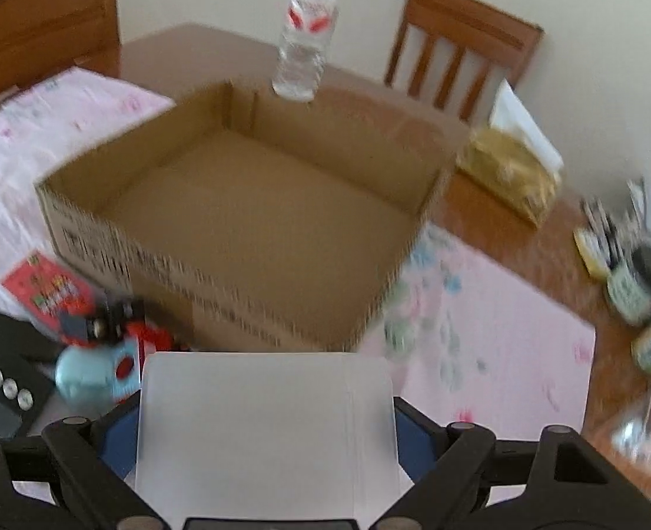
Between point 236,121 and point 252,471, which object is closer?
point 252,471

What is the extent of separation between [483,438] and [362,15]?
4.482 feet

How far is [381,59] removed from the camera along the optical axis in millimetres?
1260

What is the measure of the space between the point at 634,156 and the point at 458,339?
1151 millimetres

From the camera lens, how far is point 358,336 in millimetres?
243

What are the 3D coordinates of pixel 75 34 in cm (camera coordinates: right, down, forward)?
(-40.3, -40.1, 57.6)

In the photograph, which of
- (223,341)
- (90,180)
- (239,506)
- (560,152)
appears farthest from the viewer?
(560,152)

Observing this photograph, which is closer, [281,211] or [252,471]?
[252,471]

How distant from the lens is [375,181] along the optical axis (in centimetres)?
43.6

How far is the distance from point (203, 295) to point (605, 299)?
45.9 cm

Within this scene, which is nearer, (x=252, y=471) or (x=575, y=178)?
(x=252, y=471)

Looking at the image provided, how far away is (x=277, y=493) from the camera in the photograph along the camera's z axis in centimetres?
10.5

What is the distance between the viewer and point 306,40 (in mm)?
513

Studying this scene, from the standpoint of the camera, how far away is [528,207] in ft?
1.637

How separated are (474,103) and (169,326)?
3.718ft

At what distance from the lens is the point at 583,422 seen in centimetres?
32.9

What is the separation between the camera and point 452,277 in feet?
1.329

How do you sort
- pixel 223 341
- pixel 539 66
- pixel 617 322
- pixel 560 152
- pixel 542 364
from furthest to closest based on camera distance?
pixel 560 152 → pixel 539 66 → pixel 617 322 → pixel 542 364 → pixel 223 341

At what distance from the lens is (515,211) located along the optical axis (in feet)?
1.688

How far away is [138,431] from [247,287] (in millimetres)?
222

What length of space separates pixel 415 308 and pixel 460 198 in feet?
0.650

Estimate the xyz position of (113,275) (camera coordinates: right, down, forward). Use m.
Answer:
(-0.149, 0.005, 0.285)

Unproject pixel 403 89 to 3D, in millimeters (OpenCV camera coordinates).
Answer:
(245, -529, 1243)
